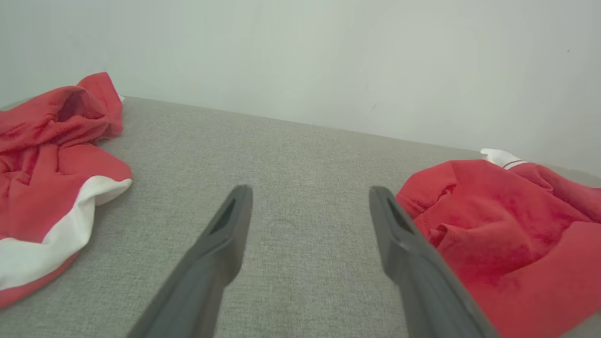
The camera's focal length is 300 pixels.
Question: Which of pixel x=140, y=61 and pixel x=203, y=302 is the camera farther from?
Answer: Pixel x=140, y=61.

Question: Of the two, pixel x=498, y=111 and pixel x=525, y=299, which one is farther back?
Answer: Pixel x=498, y=111.

Question: I want to know how far pixel x=405, y=60 is from the camera.
Answer: 23.6in.

Question: distance pixel x=405, y=60 and pixel x=498, y=111
Answer: 10.6in.

Question: How far away from the viewer does pixel x=326, y=94 sit?
Answer: 24.5in.

